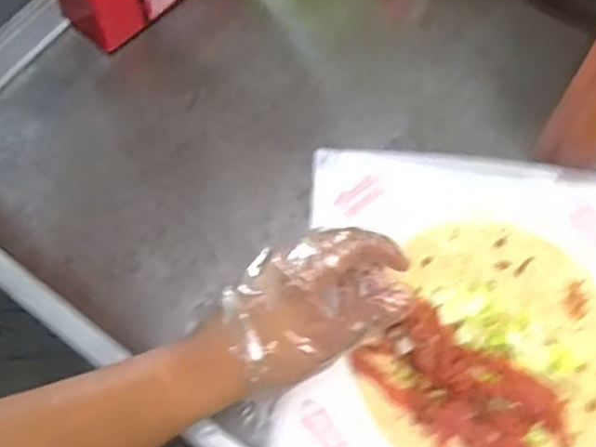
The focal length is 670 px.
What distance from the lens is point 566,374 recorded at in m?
0.483

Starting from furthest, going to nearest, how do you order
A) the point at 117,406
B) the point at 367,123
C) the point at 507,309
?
the point at 367,123 > the point at 507,309 > the point at 117,406

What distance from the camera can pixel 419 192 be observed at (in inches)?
21.18

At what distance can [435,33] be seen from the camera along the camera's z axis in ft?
2.042

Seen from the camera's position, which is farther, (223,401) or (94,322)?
(94,322)

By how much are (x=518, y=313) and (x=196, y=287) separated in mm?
251

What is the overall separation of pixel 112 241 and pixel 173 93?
14.2 cm

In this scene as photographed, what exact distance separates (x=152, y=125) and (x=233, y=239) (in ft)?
0.425

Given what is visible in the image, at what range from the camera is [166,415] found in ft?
1.411

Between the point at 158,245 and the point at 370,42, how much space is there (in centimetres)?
26.5

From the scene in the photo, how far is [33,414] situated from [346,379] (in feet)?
0.696

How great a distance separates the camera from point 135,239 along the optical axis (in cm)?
55.1

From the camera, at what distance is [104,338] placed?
522mm

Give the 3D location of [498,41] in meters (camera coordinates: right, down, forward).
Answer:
(0.188, -0.169, 0.616)

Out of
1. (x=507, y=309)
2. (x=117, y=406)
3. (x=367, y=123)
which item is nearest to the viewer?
(x=117, y=406)

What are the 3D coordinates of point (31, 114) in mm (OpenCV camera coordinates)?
(-228, -93, 600)

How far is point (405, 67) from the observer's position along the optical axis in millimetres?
603

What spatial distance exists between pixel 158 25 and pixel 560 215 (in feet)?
1.289

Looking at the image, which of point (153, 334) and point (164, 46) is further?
point (164, 46)

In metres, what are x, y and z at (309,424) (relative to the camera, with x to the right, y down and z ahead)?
(0.009, 0.145, 0.479)

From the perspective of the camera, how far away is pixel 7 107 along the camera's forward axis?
1.982 feet

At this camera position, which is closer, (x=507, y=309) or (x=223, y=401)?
(x=223, y=401)

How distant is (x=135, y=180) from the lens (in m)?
0.576
